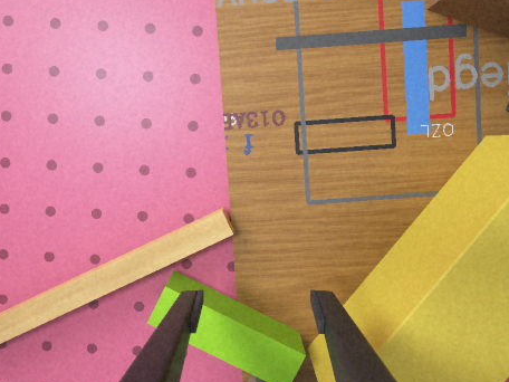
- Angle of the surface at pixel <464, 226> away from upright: 0 degrees
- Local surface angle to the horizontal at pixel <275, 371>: 0 degrees
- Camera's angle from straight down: 7 degrees
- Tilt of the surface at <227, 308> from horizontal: 90 degrees
